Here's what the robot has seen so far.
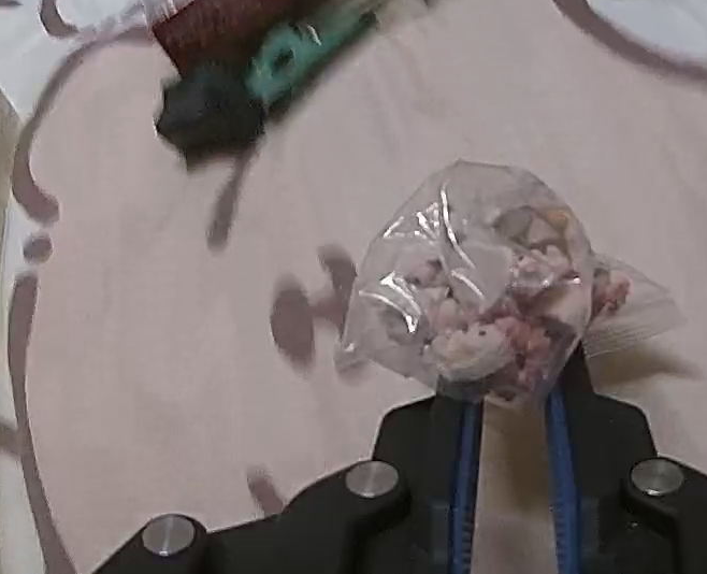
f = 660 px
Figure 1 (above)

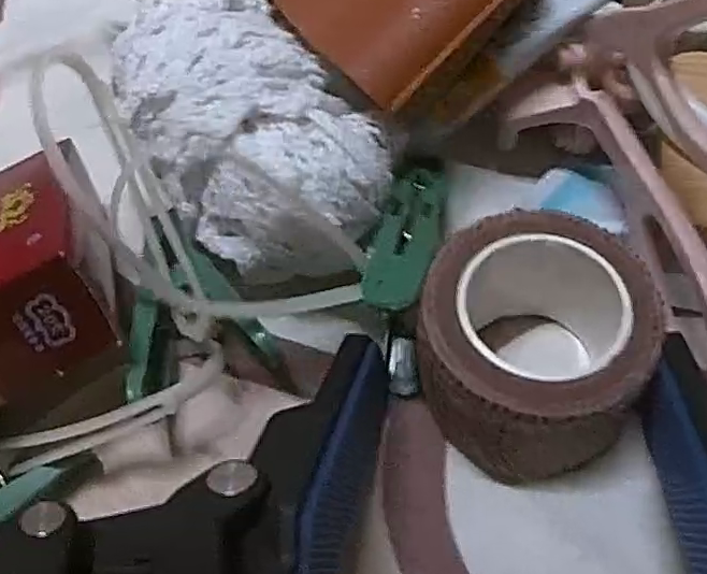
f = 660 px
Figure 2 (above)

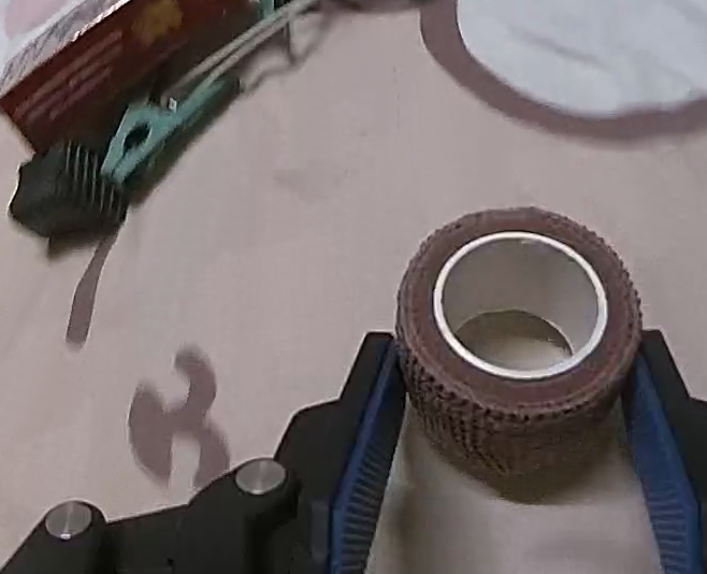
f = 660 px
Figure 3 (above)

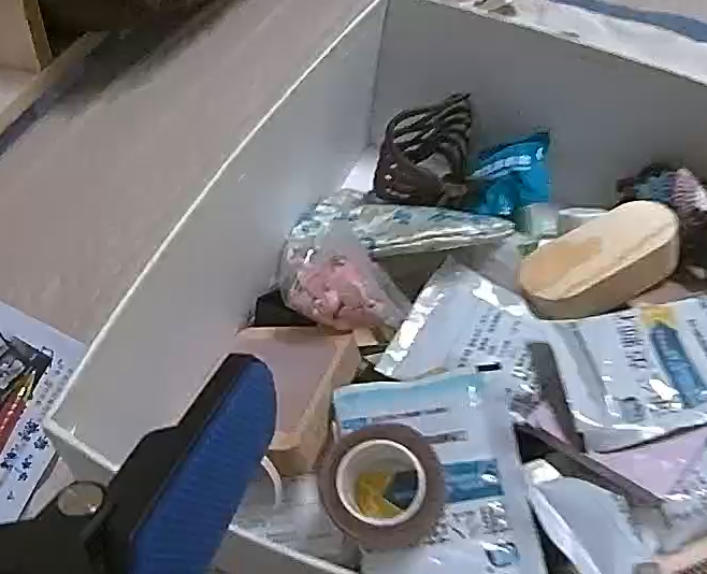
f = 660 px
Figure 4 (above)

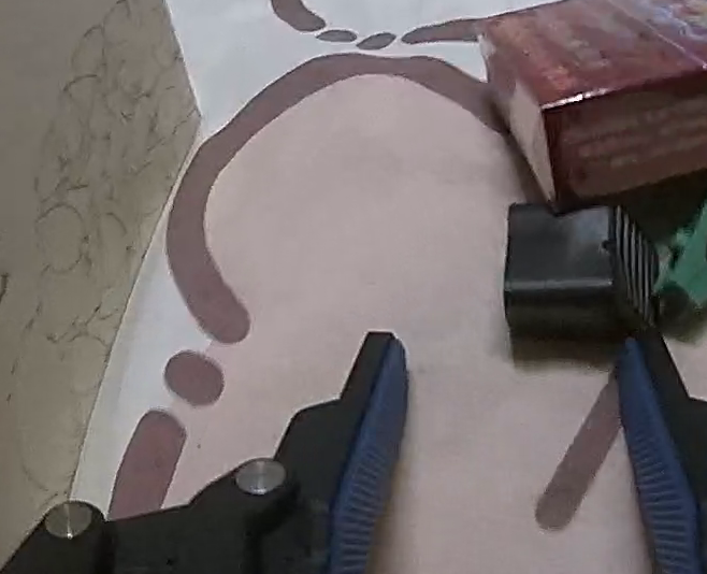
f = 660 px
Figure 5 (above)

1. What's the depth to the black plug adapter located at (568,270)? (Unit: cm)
Roughly 11.1 cm.
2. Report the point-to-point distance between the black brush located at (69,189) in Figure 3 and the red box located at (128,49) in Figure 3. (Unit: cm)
Roughly 4.4 cm.
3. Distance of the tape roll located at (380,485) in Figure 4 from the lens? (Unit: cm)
Roughly 23.1 cm.
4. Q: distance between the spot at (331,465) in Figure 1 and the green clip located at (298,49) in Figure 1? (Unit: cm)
Roughly 12.9 cm.
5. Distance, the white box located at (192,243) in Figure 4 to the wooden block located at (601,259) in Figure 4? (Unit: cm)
Roughly 18.5 cm.
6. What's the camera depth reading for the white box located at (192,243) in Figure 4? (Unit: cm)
Roughly 23.6 cm.
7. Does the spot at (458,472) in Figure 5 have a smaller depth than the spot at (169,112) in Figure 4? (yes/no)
Yes.
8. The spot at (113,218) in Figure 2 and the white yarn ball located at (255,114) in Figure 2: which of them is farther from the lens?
The spot at (113,218) in Figure 2.
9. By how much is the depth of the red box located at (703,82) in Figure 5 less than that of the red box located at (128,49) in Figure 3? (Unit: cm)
8.0 cm.
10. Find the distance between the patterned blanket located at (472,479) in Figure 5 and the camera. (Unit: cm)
Roughly 11.4 cm.
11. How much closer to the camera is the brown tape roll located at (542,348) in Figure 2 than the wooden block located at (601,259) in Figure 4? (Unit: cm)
17.3 cm.
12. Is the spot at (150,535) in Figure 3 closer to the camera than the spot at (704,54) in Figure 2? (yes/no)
Yes.
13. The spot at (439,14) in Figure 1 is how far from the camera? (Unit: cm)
Roughly 20.4 cm.
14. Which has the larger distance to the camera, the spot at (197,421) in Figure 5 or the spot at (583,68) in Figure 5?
The spot at (197,421) in Figure 5.
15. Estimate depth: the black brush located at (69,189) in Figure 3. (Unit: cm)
Roughly 17.9 cm.
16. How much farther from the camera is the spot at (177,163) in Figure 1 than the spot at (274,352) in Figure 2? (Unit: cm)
8.3 cm.
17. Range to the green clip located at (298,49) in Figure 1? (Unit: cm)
Roughly 20.5 cm.
